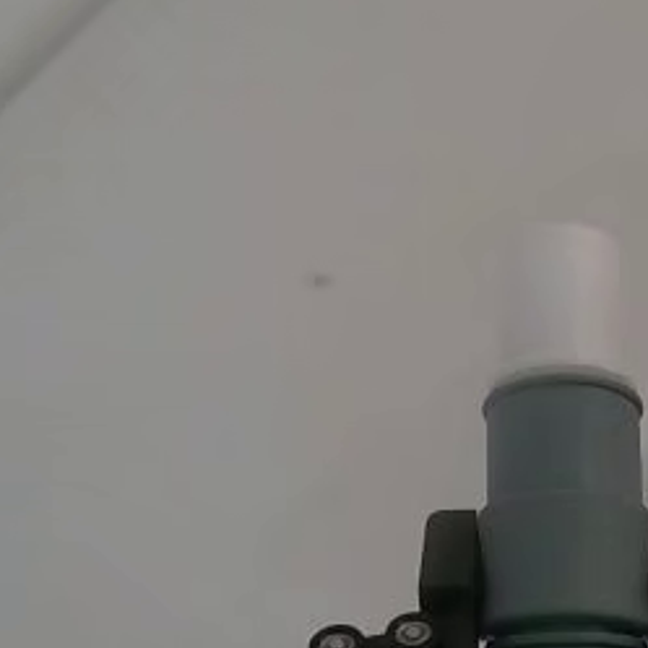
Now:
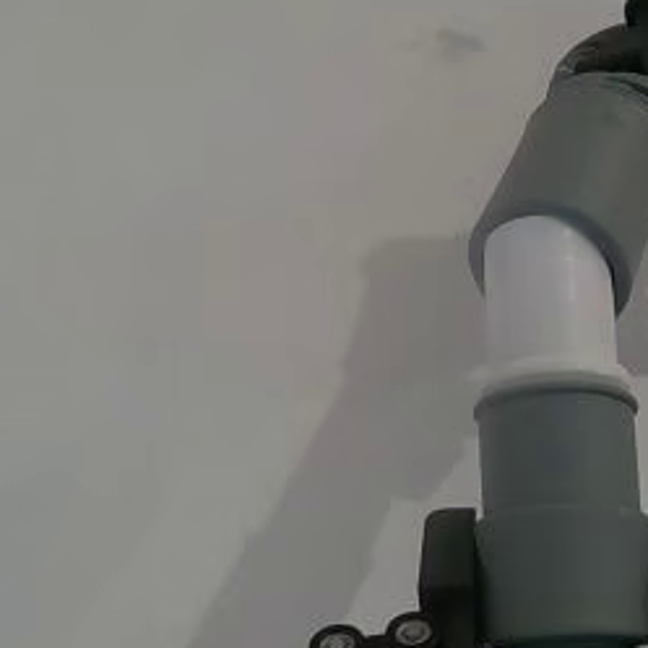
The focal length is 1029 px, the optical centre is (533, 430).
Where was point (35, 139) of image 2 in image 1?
[394, 179]
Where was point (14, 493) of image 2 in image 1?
[364, 470]
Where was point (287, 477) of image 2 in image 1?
hidden
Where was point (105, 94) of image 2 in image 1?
[452, 144]
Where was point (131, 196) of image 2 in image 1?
[471, 229]
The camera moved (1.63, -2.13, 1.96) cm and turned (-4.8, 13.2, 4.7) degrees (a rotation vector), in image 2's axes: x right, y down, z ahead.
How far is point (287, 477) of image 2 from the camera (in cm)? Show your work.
Same point in image 1: hidden, so can't triangulate
Depth by eye ~ 27.4 cm
